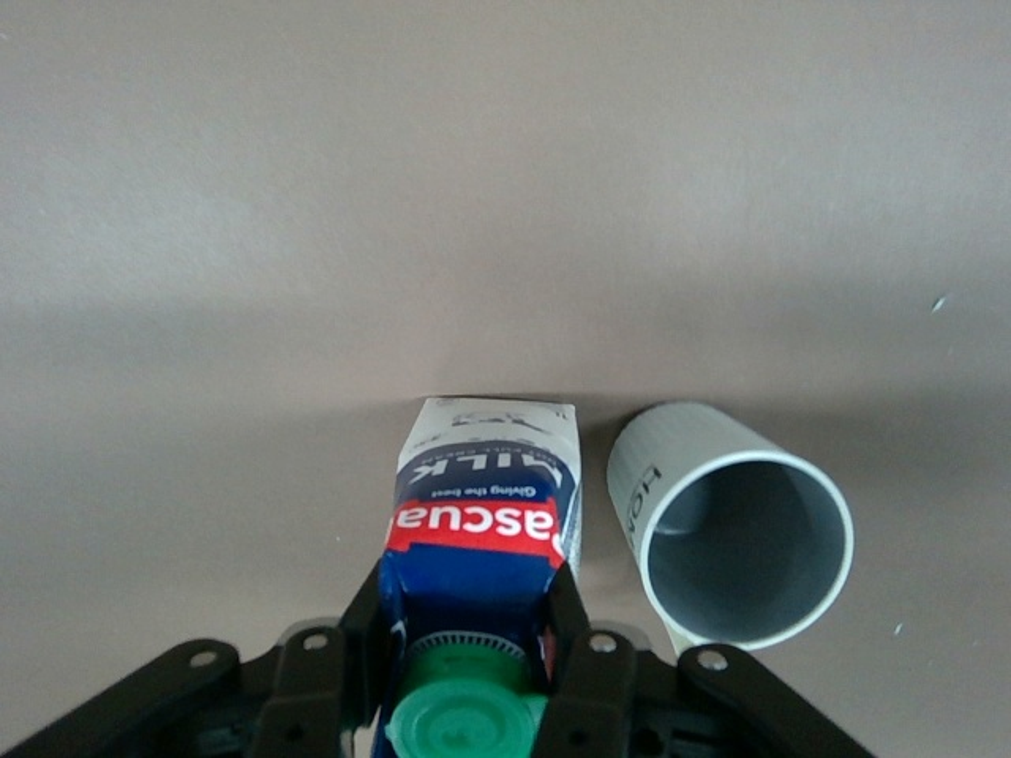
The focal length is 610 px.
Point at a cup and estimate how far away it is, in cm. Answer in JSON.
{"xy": [738, 529], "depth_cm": 30.8}
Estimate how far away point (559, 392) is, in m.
0.316
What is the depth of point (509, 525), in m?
0.147
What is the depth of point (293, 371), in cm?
31.2
